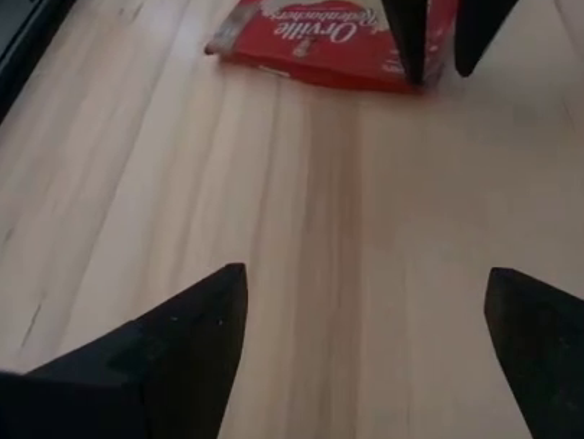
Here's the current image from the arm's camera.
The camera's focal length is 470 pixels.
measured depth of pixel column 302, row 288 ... 200 mm.
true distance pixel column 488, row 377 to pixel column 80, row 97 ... 325 mm.
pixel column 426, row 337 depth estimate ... 171 mm.
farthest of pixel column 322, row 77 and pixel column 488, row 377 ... Pixel column 322, row 77.
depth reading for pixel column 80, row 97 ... 348 mm.
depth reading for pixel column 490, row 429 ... 148 mm.
